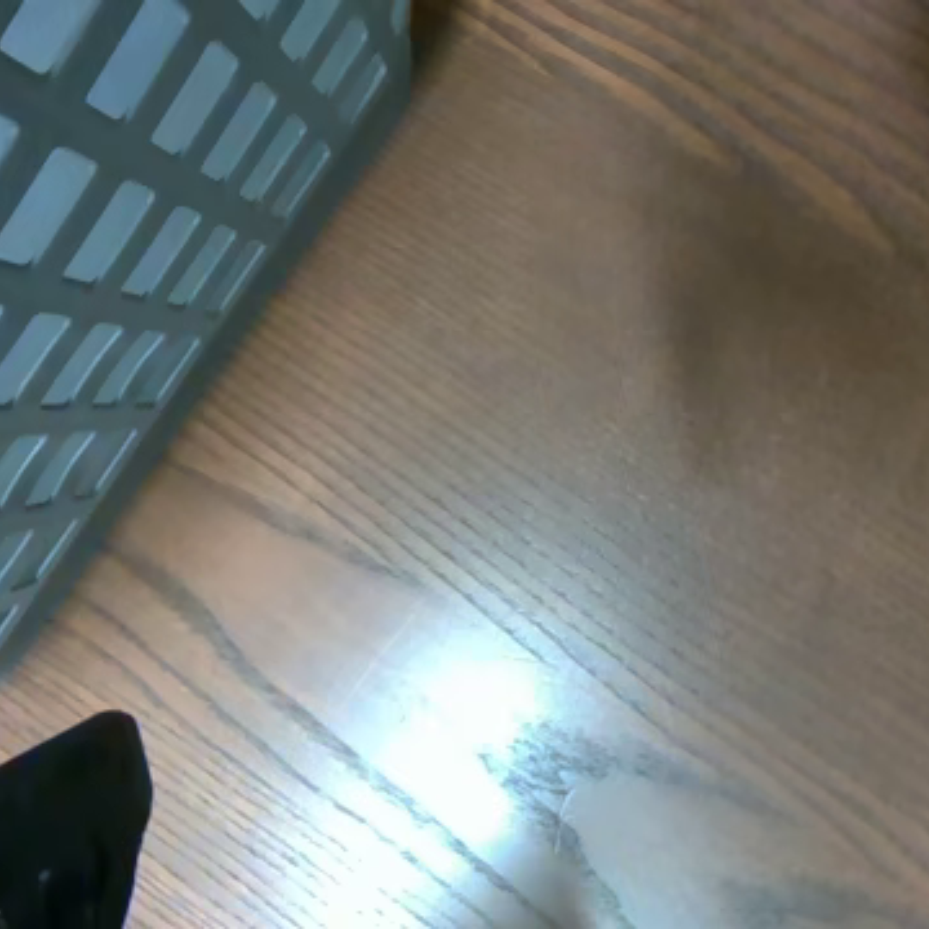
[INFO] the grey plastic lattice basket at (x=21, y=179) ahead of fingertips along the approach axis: 9.7 cm.
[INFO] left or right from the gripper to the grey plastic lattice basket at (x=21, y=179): Left.
